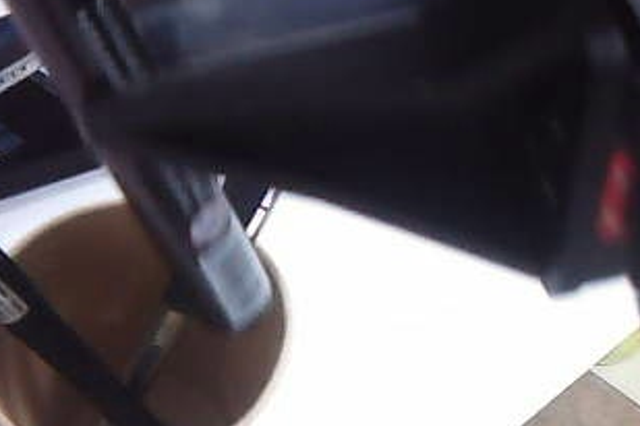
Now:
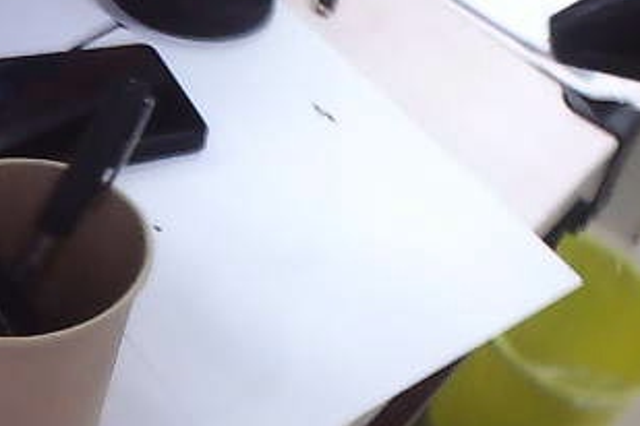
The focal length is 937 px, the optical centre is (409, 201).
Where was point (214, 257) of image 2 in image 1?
[332, 239]
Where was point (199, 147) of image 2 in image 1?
hidden
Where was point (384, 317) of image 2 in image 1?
[530, 300]
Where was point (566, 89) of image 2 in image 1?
out of view
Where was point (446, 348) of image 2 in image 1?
[603, 334]
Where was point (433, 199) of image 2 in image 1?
hidden
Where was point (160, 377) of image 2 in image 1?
[290, 400]
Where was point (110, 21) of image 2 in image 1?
out of view
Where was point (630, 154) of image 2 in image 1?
out of view
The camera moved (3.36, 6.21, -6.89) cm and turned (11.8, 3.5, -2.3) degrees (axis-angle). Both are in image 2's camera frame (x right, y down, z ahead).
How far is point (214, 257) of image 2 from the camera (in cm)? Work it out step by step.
In image 1: (332, 239)
Lens distortion: small
Without the rotation = (332, 239) rotated by (-11.8, -3.5, 2.3) degrees = (265, 433)
Disparity in y = 433 - 257 = 176 px
Pixels from centre = 433 - 201 = 232 px
Depth = (focal length * move down - pixels from centre * move ahead) / disparity = (937 * 6.21 - 232 * (-6.89)) / 176 = (5818.77 - (-1598.48)) / 176 = 7417.25 / 176 = 42.1 cm
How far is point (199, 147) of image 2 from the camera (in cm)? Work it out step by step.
In image 1: hidden, so can't triangulate
Estimated depth ≈ 46.8 cm
